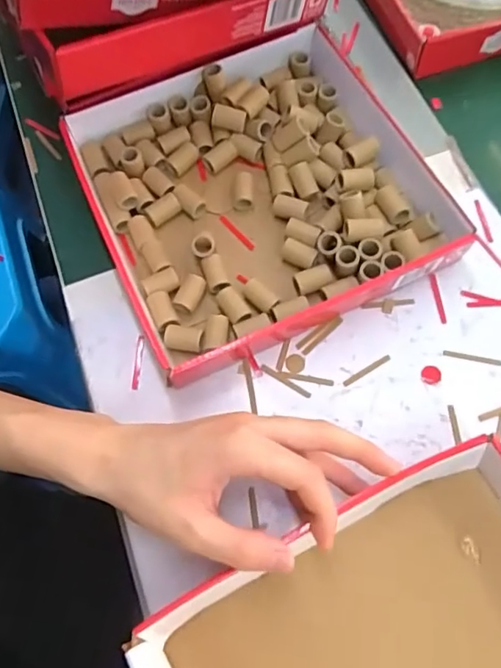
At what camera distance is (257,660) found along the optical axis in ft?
1.02

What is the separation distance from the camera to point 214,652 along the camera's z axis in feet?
1.03

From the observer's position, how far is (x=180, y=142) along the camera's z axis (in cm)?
44.1

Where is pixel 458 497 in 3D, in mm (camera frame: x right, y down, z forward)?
(131, 103, 338)

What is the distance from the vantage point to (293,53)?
17.90 inches

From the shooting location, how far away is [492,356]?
0.38 m

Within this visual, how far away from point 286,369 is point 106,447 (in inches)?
5.37

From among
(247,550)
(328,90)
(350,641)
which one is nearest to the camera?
(247,550)

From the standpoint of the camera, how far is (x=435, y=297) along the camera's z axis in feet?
1.30

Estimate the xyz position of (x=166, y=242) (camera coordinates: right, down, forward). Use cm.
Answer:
(-6.6, -7.2, 42.0)

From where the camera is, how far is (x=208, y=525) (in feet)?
0.94

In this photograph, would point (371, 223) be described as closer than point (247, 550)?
No

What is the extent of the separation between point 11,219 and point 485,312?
0.71 m

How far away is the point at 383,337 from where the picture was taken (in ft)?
1.27

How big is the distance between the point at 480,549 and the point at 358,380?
127 mm

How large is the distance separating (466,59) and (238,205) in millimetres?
257

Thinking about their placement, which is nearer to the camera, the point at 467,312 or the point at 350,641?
the point at 350,641

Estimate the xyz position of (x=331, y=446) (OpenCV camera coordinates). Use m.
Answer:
(0.047, 0.064, 0.309)

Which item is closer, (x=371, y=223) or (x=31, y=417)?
(x=31, y=417)

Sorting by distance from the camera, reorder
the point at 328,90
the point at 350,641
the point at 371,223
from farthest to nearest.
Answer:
the point at 328,90 > the point at 371,223 > the point at 350,641

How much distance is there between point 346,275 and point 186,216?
0.14m

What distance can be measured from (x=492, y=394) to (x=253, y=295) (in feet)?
0.59

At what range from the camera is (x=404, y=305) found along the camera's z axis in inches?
15.60
